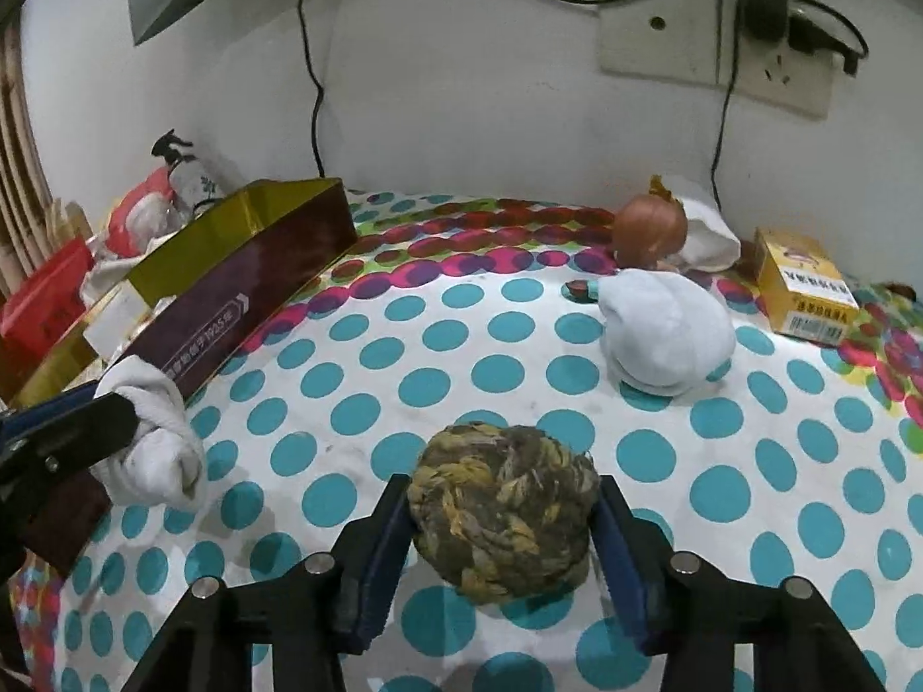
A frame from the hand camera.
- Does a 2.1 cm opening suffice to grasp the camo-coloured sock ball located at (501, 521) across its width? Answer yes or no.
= No.
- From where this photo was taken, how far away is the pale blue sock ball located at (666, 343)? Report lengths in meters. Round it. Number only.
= 0.15
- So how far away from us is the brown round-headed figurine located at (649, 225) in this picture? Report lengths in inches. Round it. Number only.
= 7
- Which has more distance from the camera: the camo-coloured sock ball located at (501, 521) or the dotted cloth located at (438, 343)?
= dotted cloth
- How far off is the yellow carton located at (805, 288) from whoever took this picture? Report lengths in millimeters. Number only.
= 173
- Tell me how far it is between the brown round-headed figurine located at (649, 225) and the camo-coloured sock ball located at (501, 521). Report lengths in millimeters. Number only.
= 160
